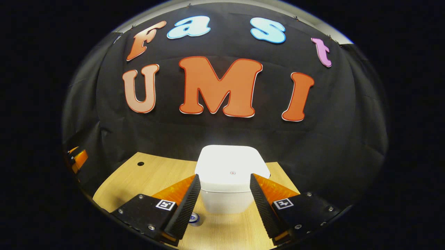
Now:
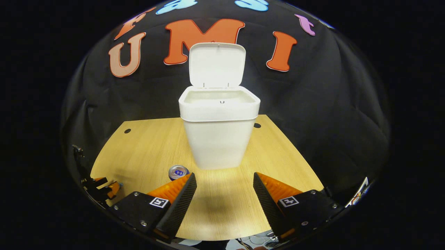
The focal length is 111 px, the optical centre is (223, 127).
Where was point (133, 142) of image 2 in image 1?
[146, 177]
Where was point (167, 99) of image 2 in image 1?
[181, 145]
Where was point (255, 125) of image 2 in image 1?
hidden
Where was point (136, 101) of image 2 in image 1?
[151, 138]
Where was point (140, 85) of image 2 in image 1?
[156, 126]
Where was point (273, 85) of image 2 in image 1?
[286, 136]
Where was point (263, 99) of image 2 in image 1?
[275, 149]
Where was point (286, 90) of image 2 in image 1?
[299, 138]
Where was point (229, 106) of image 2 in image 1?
[240, 184]
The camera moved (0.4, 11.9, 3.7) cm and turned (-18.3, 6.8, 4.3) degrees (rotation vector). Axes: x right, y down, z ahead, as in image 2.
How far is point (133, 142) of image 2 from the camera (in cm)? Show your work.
In image 1: (146, 177)
Lens distortion: too large to triangulate
Depth ≈ 46.2 cm
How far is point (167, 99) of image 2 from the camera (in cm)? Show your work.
In image 1: (181, 145)
Lens distortion: too large to triangulate
Depth ≈ 56.0 cm
